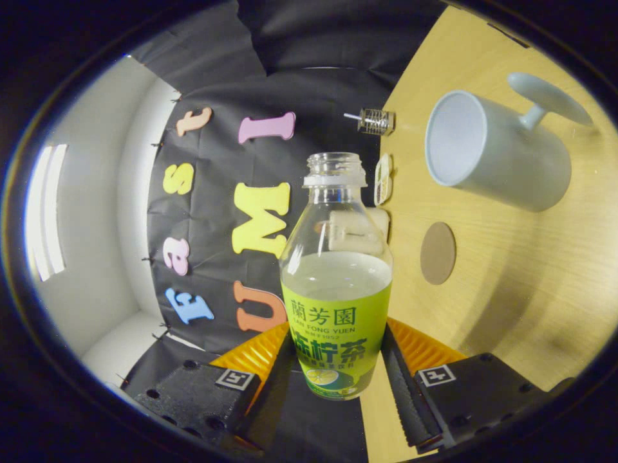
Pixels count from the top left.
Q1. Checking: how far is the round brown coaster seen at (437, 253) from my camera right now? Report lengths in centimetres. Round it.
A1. 25

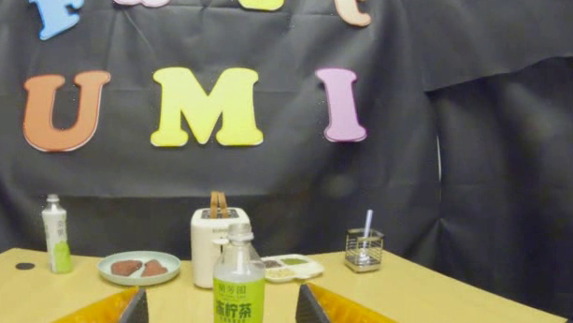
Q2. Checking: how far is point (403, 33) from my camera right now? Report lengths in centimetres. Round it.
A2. 110

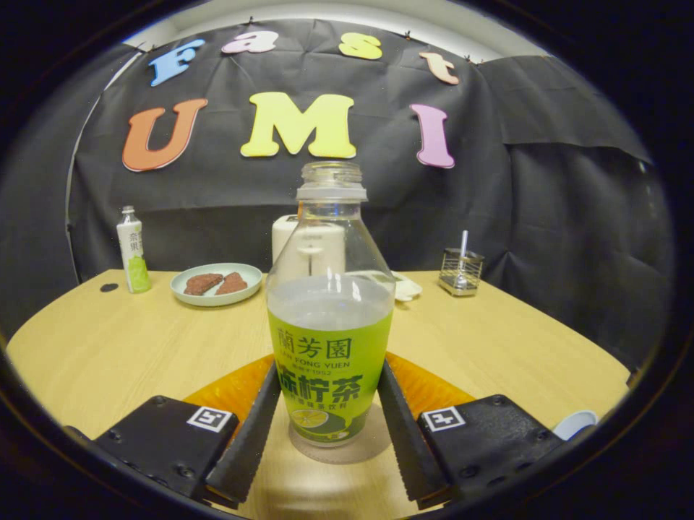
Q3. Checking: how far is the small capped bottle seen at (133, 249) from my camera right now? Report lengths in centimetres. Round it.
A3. 31

